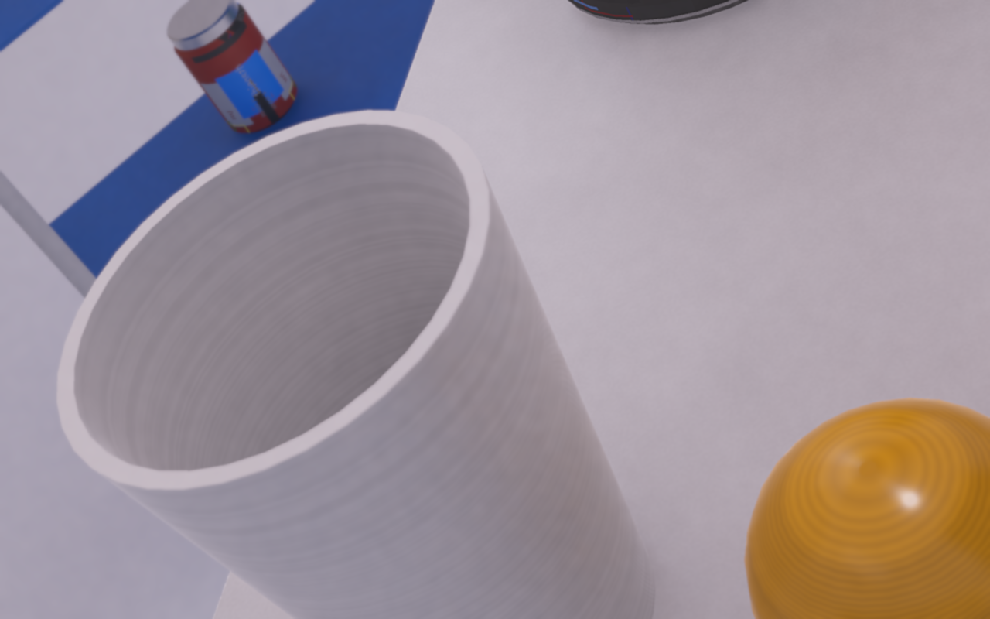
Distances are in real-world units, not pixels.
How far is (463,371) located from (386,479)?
1.8 centimetres

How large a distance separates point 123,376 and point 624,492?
0.334ft

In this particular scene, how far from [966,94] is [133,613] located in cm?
148.5

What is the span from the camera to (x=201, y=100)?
1.725 m

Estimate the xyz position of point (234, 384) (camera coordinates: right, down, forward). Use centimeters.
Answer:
(-4.4, 1.3, 27.9)

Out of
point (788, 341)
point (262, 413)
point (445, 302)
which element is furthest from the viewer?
point (788, 341)

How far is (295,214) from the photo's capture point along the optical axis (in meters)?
0.273

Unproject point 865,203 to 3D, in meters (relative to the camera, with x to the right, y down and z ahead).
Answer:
(0.076, -0.022, 0.334)

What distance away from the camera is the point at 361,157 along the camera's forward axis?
264 mm

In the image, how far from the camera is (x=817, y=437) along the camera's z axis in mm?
241

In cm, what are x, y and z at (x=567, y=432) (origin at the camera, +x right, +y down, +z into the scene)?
(1.1, 1.9, 25.3)

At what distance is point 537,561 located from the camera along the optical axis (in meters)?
0.253

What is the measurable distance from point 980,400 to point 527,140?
144 mm

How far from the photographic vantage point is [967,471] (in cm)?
22.6

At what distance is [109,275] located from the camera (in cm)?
26.1

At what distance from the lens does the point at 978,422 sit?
23.6cm

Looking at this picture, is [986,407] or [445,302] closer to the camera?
[445,302]

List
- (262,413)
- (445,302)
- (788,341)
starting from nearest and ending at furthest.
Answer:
(445,302) < (262,413) < (788,341)

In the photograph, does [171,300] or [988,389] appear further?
[988,389]

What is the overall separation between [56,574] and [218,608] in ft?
5.034

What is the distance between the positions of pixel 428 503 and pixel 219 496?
0.030 metres

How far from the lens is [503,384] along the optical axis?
0.233 meters
